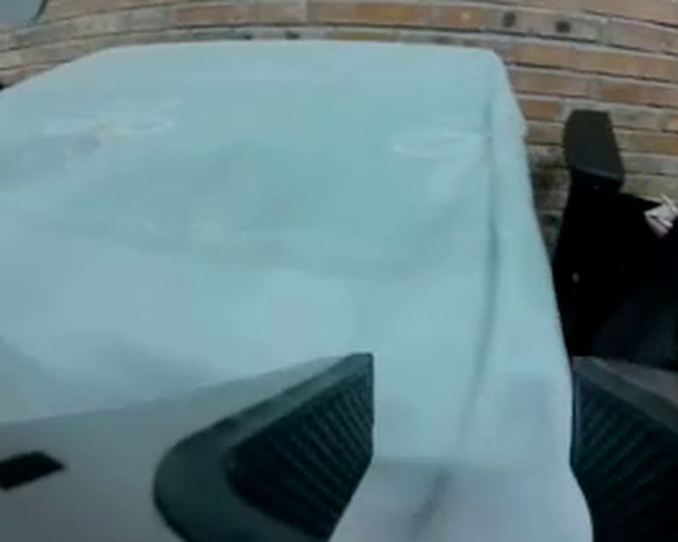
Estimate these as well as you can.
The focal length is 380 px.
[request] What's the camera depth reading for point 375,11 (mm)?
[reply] 621 millimeters
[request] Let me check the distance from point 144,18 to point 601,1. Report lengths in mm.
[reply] 1016 millimeters
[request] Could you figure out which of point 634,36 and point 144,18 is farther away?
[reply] point 144,18
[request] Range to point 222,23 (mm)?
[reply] 740 millimeters
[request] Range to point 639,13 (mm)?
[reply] 439 millimeters
